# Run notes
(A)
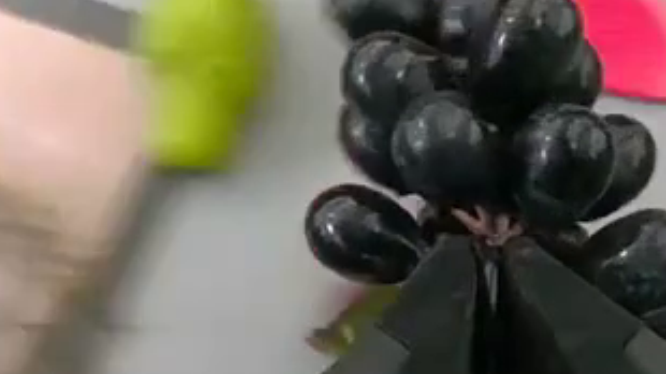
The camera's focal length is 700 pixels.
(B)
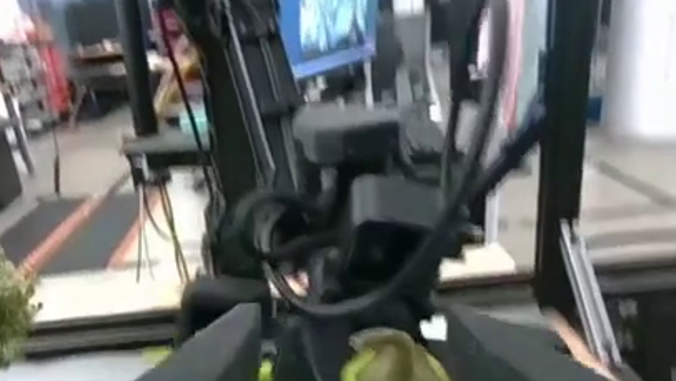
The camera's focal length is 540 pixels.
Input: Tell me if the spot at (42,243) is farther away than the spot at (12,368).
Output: yes
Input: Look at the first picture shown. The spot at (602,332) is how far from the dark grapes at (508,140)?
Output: ~4.8cm
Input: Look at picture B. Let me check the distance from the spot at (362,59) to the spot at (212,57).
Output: I'd say 95.8cm.
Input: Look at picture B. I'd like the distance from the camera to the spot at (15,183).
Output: 405.5cm or so.
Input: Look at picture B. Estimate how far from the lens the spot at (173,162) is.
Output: Its depth is about 106.3cm.
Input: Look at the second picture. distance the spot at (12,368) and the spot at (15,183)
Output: It comes to 407.2cm.
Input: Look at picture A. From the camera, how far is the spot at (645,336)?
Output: Depth: 6.9cm.
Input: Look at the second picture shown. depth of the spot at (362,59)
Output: Its depth is about 136.6cm.
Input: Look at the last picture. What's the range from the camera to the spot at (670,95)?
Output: I'd estimate 365.6cm.
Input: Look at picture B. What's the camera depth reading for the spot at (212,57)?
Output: About 44.6cm.
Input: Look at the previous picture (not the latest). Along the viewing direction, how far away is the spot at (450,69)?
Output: The spot at (450,69) sits about 12.0cm away.
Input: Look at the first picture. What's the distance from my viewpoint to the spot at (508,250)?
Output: Its depth is about 9.8cm.
